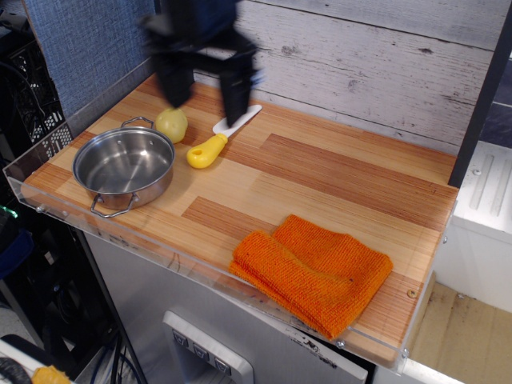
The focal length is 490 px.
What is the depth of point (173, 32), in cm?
33.6
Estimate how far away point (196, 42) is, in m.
0.329
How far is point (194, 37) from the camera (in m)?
0.327
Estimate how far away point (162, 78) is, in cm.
37.3
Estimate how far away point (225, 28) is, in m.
0.341
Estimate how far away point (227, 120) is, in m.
0.366
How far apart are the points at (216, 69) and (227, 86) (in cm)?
1.9
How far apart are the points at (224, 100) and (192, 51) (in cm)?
4.5
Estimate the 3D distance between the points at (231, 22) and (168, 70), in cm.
6.2
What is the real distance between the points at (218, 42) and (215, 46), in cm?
0.5
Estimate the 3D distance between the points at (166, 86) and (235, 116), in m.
0.064
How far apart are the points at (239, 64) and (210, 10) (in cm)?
4.0
